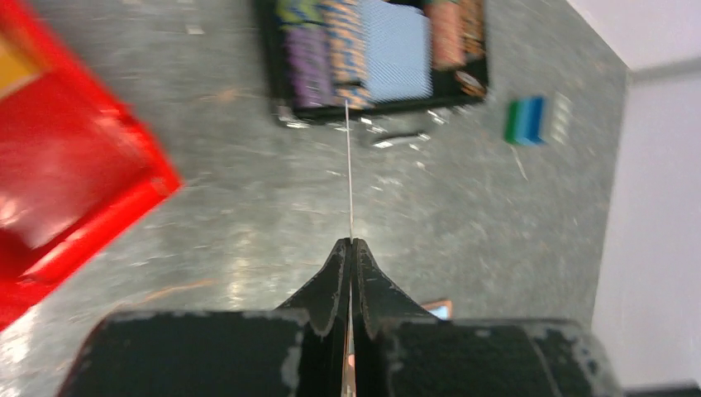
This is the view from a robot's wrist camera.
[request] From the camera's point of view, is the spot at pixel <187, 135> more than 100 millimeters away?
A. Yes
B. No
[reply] A
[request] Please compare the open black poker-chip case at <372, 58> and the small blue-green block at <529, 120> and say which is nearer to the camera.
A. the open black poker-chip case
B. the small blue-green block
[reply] A
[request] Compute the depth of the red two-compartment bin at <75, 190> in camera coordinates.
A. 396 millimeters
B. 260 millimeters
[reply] B
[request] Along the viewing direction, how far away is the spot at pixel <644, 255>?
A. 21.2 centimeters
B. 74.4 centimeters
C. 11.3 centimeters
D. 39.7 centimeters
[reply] B
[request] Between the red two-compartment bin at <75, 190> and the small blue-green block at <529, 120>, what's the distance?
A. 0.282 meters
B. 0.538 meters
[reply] B
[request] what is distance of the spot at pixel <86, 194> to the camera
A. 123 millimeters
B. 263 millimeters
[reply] B
